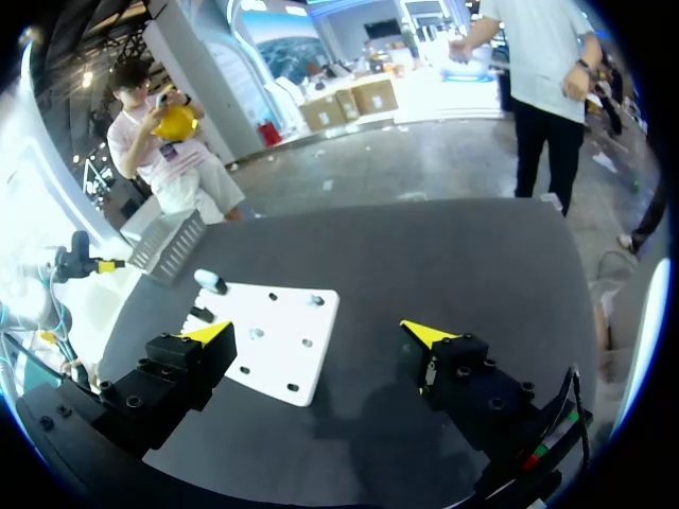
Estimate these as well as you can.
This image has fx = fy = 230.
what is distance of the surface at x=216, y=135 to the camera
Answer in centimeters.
about 313.3 centimeters
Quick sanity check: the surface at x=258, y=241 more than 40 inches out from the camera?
no
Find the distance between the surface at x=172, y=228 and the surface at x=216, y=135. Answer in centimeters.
about 328.2 centimeters
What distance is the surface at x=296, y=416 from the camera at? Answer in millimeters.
about 208 millimeters
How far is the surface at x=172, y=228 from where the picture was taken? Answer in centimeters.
about 71.4 centimeters
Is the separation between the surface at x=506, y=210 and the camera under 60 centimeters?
yes
